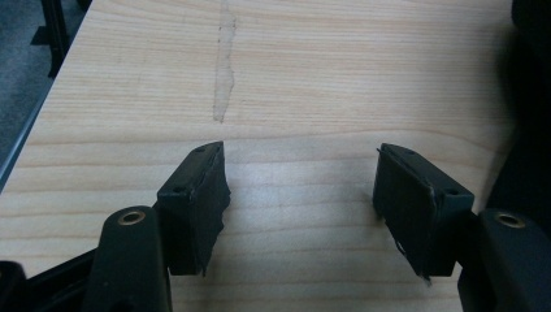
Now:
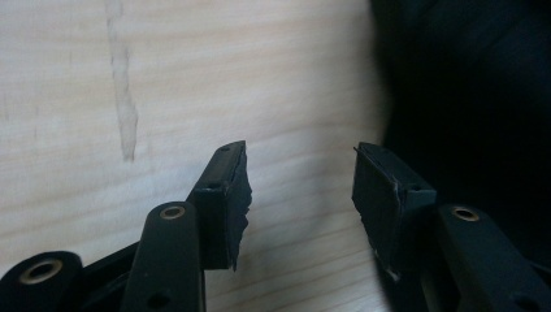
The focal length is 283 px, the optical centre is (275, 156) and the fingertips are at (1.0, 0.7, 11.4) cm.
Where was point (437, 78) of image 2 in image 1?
out of view
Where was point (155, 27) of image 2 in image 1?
[266, 5]
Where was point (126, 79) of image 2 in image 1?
[230, 46]
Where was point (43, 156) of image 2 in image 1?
[140, 102]
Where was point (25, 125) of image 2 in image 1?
[131, 72]
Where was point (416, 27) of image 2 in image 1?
out of view
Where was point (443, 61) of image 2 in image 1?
out of view
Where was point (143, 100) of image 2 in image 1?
[242, 69]
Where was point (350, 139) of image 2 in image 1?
[459, 152]
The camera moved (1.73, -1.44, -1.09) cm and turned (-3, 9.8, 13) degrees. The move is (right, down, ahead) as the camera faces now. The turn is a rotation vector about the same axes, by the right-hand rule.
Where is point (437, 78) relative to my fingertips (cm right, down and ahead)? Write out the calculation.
In image 1: out of view, so can't triangulate
Depth by eye ≈ 12.4 cm
Right of the camera = (x - centre x) × depth / focal length = (437 - 275) × 12.4 / 283 = 7.1 cm
Down from the camera = (y - centre y) × depth / focal length = (78 - 156) × 12.4 / 283 = -3.4 cm
From the fingertips = (right, down, depth) - fingertips = (7.1, -3.4, 12.4) - (1.0, 0.7, 11.4) = (6.1, -4.1, 1.0) cm
Is that point where the fingertips would close? no
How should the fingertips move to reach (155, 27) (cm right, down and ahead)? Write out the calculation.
In image 1: (266, 5)
Lens distortion: small
Without the rotation = (266, 5) rotated by (3, -9.8, -13) degrees = (178, -8)
Parallax in y = -8 - 27 = -35 px
Pixels from centre = -8 - 156 = -164 px
Depth = (focal length × move down - pixels from centre × move ahead) / parallax = (283 × (-1.44) - (-164) × (-1.09)) / (-35) = (-407.52 - 178.76) / (-35) = -586.28 / (-35) = 16.8 cm
Right of the camera = (x - centre x) × depth / focal length = (155 - 275) × 16.8 / 283 = -7.1 cm
Down from the camera = (y - centre y) × depth / focal length = (27 - 156) × 16.8 / 283 = -7.7 cm
From the fingertips = (right, down, depth) - fingertips = (-7.1, -7.7, 16.8) - (1.0, 0.7, 11.4) = (-8.1, -8.4, 5.4) cm
Is that point where the fingertips would close? no
